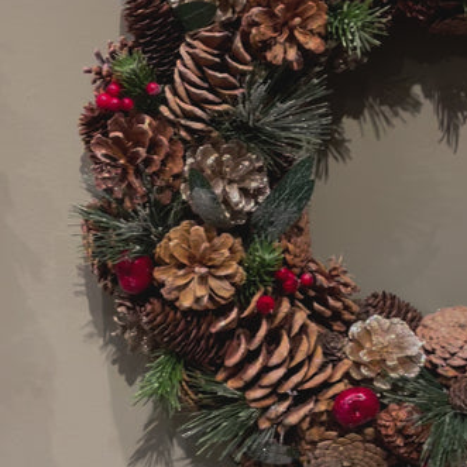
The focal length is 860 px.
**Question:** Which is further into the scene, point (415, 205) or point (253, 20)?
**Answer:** Point (415, 205)

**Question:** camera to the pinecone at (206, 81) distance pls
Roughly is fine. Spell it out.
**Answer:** Nineteen inches

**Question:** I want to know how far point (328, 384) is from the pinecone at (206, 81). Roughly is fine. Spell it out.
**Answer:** Eight inches

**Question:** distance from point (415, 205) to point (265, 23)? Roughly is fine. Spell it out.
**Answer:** Six inches

